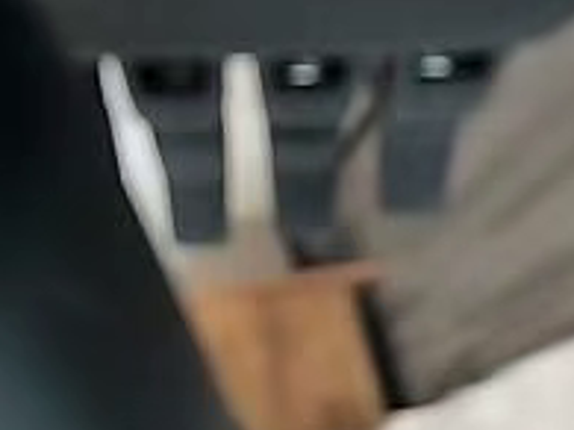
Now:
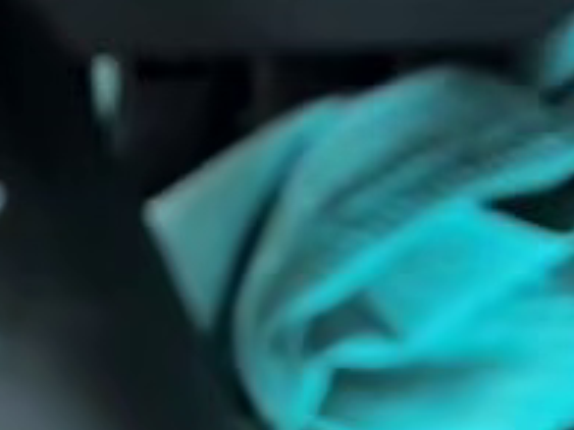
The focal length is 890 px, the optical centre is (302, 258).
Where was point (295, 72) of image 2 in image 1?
moved
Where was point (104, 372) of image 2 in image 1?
on the gripper
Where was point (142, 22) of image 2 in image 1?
on the gripper
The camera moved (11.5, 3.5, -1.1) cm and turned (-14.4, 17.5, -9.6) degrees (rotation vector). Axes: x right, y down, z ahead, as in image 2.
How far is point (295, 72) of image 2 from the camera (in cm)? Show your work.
Match in image 1: it moved, so can't triangulate
Estimated depth ≈ 9.9 cm
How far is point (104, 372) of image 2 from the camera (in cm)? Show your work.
Match in image 1: it moves with the camera, so can't triangulate
Estimated depth ≈ 6.4 cm
